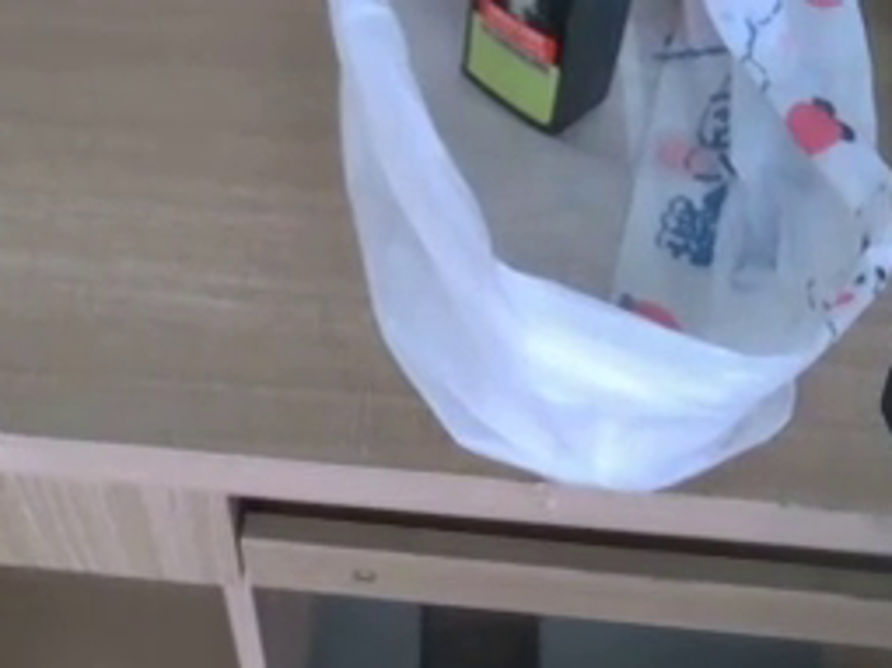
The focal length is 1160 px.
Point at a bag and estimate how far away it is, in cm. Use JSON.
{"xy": [624, 267], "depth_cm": 46.6}
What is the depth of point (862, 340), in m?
0.457
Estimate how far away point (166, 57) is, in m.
0.545
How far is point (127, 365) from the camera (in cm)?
44.7
